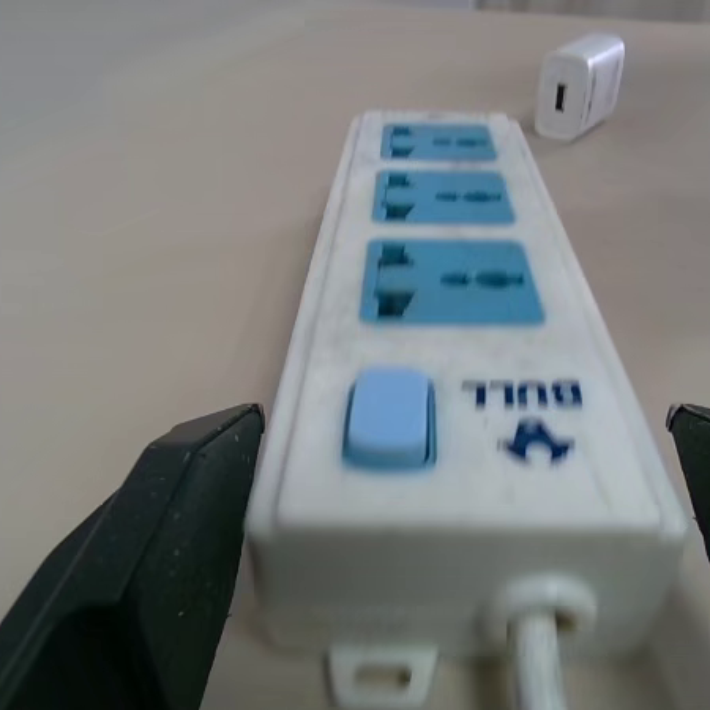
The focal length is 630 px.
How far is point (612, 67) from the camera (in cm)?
28.3
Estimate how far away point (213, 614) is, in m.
0.081
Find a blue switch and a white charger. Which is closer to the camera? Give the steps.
Blue switch: pixel (385, 420), depth ≈ 9.3 cm
White charger: pixel (582, 89), depth ≈ 27.0 cm
Comparison: 9.3 < 27.0
Closer: blue switch
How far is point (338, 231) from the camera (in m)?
0.151
